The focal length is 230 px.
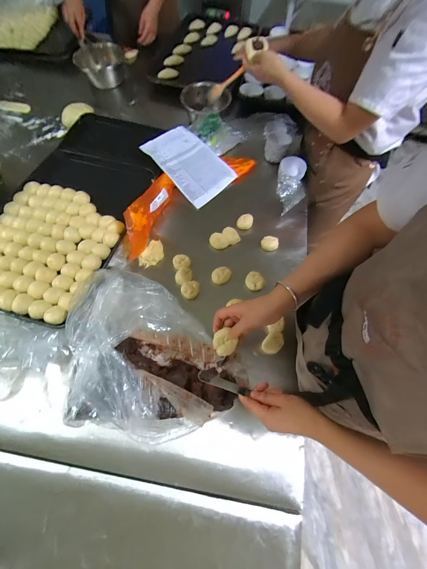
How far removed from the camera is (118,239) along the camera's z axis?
0.698 meters

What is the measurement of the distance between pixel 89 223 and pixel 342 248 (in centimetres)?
68.8

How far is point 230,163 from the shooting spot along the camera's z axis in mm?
894

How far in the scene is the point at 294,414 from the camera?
38.8 cm

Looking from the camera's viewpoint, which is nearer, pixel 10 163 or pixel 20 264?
pixel 20 264

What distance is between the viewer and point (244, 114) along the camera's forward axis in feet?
3.893

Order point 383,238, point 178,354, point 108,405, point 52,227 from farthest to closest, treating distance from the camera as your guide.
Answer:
point 52,227 → point 178,354 → point 108,405 → point 383,238

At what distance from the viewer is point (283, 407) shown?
1.305 feet

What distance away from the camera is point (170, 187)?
811mm

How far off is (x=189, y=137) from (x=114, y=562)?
118.7cm

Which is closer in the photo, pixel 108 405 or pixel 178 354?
pixel 108 405

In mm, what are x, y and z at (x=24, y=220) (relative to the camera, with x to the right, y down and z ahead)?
(-573, -194, 699)

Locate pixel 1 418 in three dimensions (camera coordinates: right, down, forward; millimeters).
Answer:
(-503, 318, 545)

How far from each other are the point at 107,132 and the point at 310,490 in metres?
1.856

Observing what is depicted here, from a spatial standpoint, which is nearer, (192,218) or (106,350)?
(106,350)

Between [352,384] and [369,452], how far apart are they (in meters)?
0.094

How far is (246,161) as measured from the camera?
890mm

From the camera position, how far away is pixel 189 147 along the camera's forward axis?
874 millimetres

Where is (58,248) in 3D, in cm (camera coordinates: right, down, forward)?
(-44.7, -10.2, 66.3)

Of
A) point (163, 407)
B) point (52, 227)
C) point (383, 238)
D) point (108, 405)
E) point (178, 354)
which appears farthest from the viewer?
point (52, 227)

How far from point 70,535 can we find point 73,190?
0.881m

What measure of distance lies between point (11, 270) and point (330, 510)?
5.485ft

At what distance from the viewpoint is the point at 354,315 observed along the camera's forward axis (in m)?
0.323
